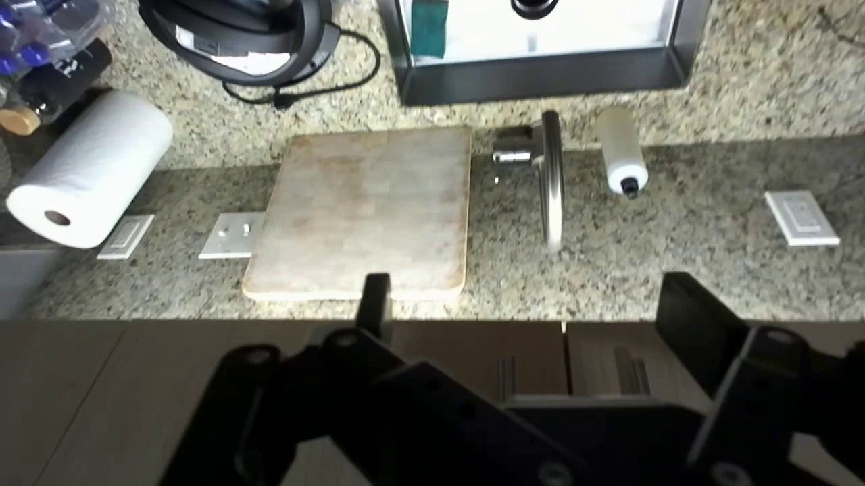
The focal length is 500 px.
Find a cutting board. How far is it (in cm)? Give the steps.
Position in the image: (371, 215)
Edge pixels: (265, 213), (467, 215)
Size in the image = √((467 - 265)² + (215 - 213)²) = 202 px
Real size ≈ 38.3 cm
Distance = focal length · real size / size in the image = 500 · 38.3 / 202 = 94.8 cm
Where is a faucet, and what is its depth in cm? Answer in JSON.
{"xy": [550, 181], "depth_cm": 65.1}
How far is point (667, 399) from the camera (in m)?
0.362
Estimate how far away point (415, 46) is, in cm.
100.7
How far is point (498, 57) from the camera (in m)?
1.033
